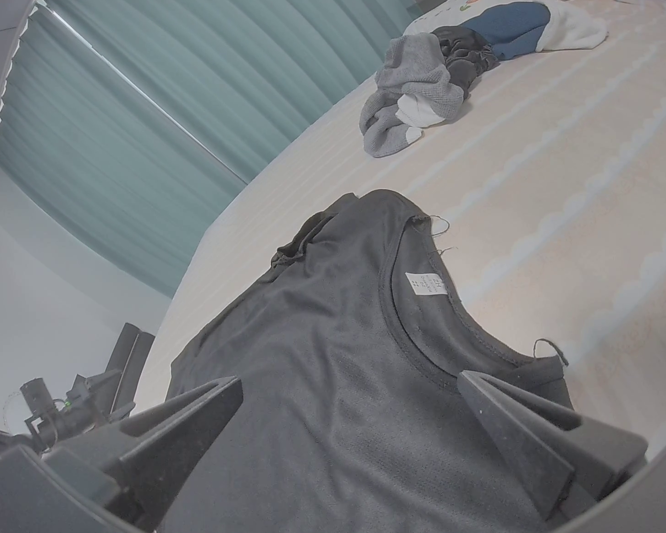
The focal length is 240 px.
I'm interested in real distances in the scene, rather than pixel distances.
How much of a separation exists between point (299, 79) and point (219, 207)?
3.466 ft

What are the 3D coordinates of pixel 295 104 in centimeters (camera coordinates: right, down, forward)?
(-23.8, -98.6, 127.5)

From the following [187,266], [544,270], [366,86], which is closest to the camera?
[544,270]

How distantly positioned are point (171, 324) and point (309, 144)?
82.2 centimetres

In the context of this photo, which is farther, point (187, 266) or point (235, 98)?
point (187, 266)

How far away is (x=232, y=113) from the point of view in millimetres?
1257

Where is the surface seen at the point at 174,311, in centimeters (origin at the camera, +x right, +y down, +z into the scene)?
(-62.7, 17.9, 83.5)

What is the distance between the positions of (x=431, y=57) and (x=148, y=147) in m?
1.823

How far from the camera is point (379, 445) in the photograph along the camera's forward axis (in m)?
0.135

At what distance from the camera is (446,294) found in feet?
0.549

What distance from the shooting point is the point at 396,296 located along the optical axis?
0.198m

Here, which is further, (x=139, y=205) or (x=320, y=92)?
(x=139, y=205)

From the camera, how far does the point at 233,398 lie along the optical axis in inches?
3.36

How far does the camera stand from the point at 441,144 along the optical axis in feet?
0.902

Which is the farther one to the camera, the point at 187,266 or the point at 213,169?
the point at 187,266

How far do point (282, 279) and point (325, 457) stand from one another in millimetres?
224

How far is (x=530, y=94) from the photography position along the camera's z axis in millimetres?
204

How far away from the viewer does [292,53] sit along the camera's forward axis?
41.96 inches

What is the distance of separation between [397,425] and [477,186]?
0.218 meters

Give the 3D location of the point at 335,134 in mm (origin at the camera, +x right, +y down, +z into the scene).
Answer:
(5, -386, 642)

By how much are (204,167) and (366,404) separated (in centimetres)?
177.5

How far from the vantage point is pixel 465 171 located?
0.222 metres

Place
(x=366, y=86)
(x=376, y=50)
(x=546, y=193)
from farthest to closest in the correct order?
(x=376, y=50), (x=366, y=86), (x=546, y=193)
